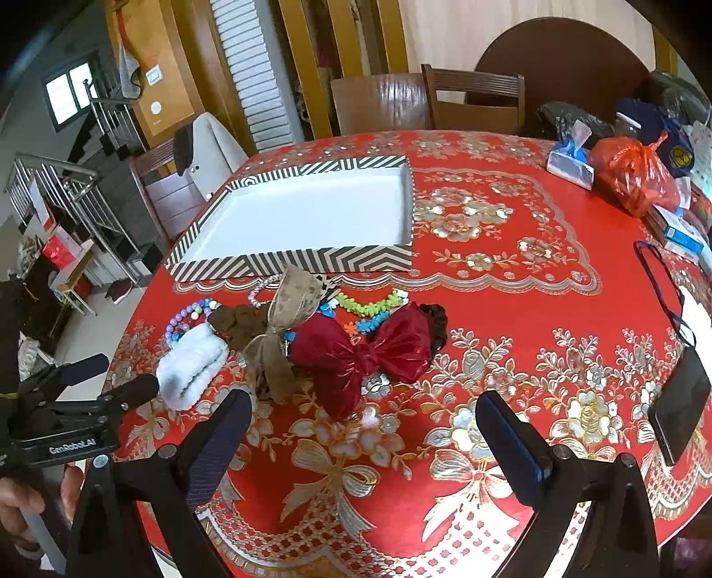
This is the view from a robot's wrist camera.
How far is point 326,495 from point 161,387, in m? Round it. Just the number.
0.17
between point 161,387 and point 191,315 which is further from camera
point 191,315
How far back from the lens is point 326,495, in m? Round it. Just the number.
0.17
point 340,243 vs point 135,293, which is further away
point 135,293
Range to point 272,523, in m? Round it. Just the number.
0.16
From where this photo was taken, how far away is point 541,340, in m? Round it. Just the number.
0.21
